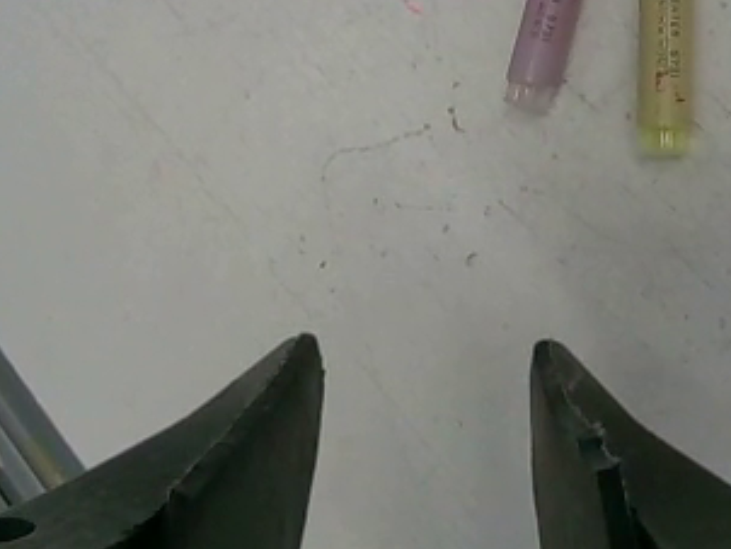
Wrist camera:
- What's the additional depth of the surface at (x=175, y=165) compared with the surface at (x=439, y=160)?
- About 4.2 centimetres.
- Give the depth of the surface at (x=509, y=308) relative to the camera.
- About 22.0 centimetres.
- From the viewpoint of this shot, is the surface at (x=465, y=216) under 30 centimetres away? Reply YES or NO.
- YES.
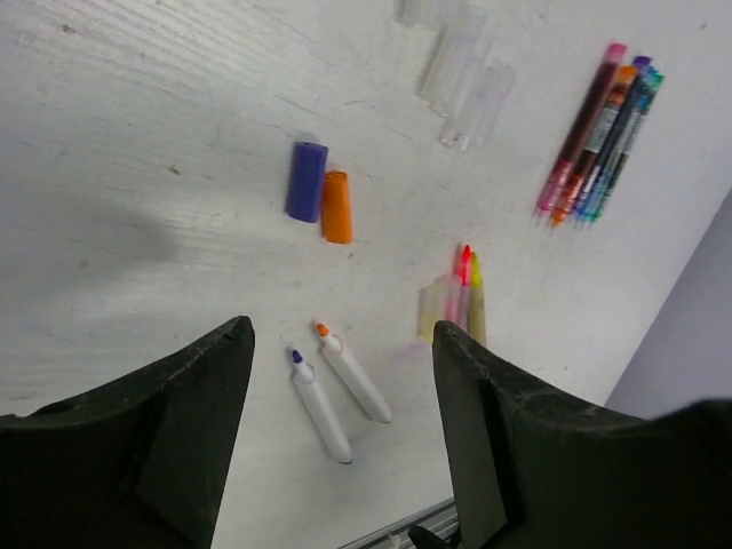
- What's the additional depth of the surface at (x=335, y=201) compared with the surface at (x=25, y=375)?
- About 4.0 centimetres.
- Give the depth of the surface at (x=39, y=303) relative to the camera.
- About 14.4 centimetres.
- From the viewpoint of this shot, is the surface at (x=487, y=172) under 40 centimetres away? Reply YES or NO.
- YES.
